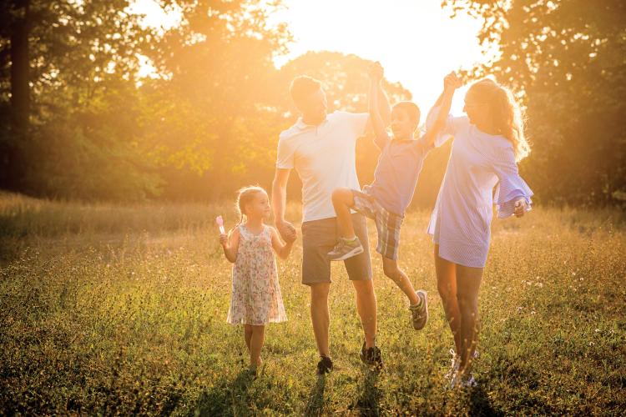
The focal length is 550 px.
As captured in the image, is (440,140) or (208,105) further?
(208,105)

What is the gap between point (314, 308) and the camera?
482 centimetres

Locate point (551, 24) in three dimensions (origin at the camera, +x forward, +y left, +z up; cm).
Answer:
(1402, -608, 470)

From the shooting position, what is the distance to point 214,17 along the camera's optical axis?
2294 cm

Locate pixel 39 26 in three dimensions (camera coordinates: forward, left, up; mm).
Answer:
(21203, 10551, 7040)

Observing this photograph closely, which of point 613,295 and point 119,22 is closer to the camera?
point 613,295

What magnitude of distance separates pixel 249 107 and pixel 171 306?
19042 millimetres

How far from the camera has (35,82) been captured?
23.5 m

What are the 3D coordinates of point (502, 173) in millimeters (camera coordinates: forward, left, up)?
(4195, -1444, 271)

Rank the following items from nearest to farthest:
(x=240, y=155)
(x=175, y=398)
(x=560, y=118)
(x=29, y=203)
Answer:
(x=175, y=398) < (x=29, y=203) < (x=560, y=118) < (x=240, y=155)

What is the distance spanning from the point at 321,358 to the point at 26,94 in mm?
22060

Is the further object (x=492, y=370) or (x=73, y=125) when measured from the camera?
(x=73, y=125)

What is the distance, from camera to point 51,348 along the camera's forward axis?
4.97m

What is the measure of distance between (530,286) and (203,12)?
19.2 metres

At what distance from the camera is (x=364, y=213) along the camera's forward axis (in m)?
4.57

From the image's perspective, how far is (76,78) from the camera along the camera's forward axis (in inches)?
894

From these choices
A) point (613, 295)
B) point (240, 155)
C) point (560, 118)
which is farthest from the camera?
point (240, 155)

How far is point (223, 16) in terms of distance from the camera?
23.2 metres

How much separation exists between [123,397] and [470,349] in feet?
8.30

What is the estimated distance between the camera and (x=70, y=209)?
1617 cm

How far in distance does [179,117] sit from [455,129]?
2112cm

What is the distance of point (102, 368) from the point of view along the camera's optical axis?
4.61 metres

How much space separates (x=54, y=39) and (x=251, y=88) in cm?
800
